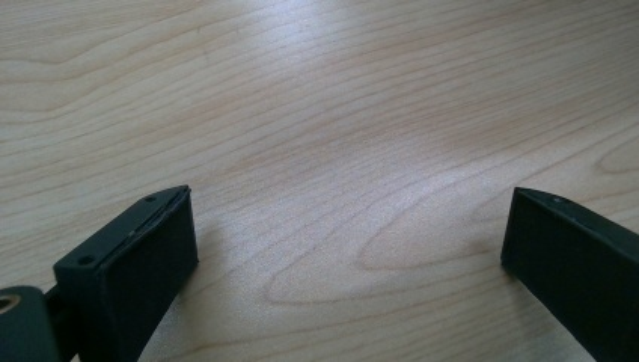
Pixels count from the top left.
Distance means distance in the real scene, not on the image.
The distance separating pixel (540, 62) and pixel (535, 168) is roughly 5 cm.
Seen from the camera, of pixel (590, 230) and pixel (445, 171) the further one is pixel (445, 171).
A string stretched from pixel (314, 279) to pixel (611, 216) would measure 10 cm.
The camera's distance to pixel (540, 62) comes out to 13 cm.
